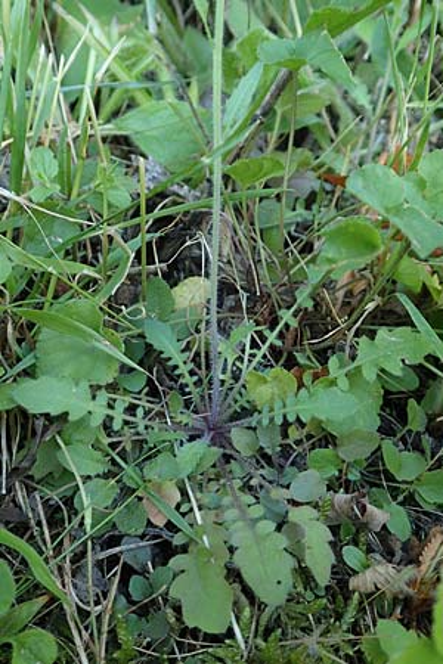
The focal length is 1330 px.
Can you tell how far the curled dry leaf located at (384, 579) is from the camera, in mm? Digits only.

604

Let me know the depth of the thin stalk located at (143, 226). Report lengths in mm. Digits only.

644

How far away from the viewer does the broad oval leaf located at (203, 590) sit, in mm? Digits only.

577

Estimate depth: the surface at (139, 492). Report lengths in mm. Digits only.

614

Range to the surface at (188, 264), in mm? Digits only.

704

